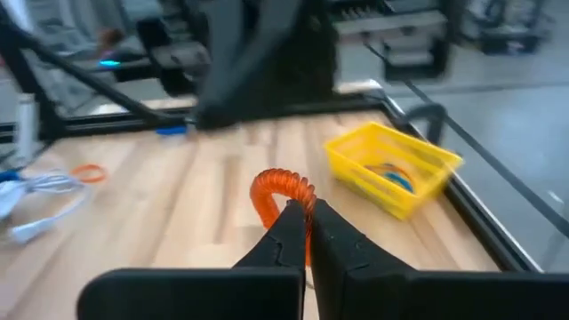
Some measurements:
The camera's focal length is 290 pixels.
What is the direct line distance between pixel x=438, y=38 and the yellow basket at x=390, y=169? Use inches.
12.7 in.
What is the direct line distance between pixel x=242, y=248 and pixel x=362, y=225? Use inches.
6.0 in.
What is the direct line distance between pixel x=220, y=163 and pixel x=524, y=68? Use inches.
148.5 in.
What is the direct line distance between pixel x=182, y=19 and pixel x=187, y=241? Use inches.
10.9 in.
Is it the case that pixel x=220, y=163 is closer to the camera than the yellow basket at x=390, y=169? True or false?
False.
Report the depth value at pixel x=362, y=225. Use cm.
36.7 cm.
